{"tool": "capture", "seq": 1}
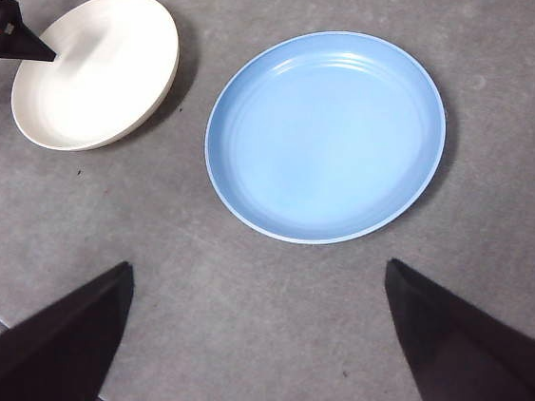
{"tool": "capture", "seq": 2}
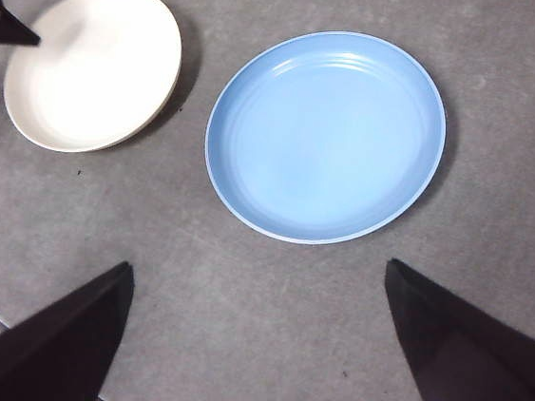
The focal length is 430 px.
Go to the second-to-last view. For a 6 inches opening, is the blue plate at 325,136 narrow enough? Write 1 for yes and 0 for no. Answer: 0
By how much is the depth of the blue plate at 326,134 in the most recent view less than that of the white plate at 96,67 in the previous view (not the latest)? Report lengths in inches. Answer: 4.3 inches
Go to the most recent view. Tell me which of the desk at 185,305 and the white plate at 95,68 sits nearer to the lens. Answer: the desk
